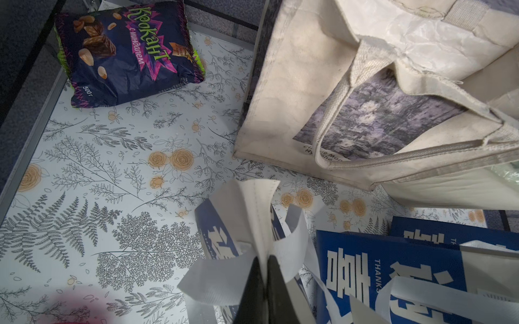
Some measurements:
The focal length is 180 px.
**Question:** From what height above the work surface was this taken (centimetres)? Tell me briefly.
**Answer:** The camera is at 35.6 cm.

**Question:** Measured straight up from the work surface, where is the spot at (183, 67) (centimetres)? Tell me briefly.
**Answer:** Its height is 5.6 cm.

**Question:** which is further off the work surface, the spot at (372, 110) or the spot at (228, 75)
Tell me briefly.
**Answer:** The spot at (372, 110) is higher.

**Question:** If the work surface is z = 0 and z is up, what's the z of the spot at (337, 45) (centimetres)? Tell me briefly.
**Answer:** It's 24.4 cm up.

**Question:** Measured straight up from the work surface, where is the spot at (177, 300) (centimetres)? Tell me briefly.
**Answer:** Its height is 0.0 cm.

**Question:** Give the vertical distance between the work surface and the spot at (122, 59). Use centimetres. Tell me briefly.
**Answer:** It's 5.8 cm up.

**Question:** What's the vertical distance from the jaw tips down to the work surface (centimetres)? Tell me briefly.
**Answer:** The tips are 25.5 cm up.

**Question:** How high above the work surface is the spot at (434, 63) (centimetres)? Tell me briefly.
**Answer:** Its height is 21.8 cm.

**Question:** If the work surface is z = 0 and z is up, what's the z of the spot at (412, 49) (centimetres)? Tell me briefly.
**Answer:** It's 21.4 cm up.

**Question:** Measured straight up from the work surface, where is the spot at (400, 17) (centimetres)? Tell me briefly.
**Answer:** It's 22.8 cm up.

